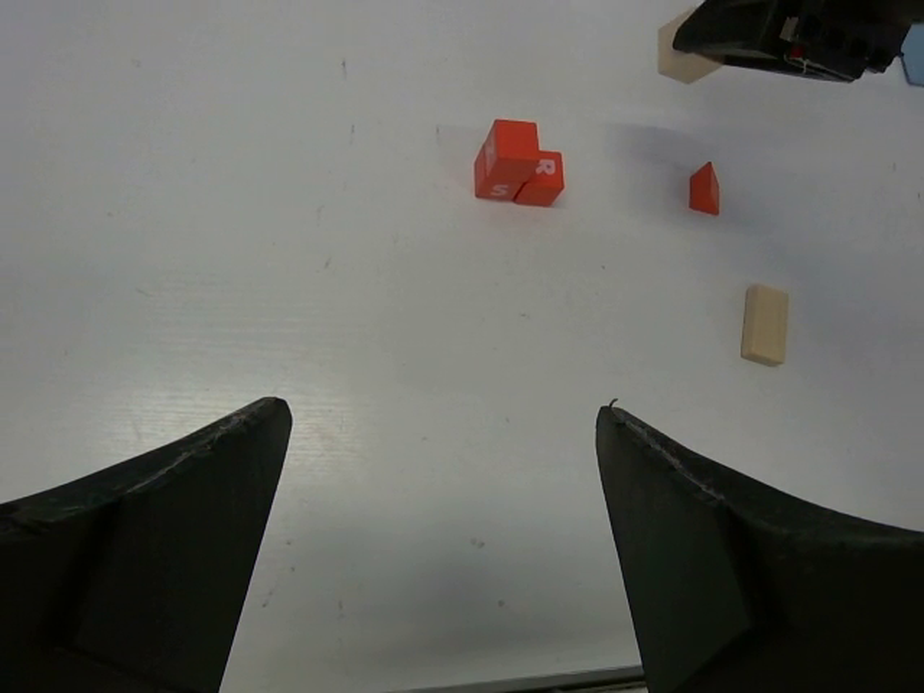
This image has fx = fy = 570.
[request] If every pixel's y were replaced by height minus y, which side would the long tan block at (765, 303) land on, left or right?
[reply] right
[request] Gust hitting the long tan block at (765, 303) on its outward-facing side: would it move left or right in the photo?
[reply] left
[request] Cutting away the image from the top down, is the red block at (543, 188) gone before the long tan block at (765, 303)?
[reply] yes
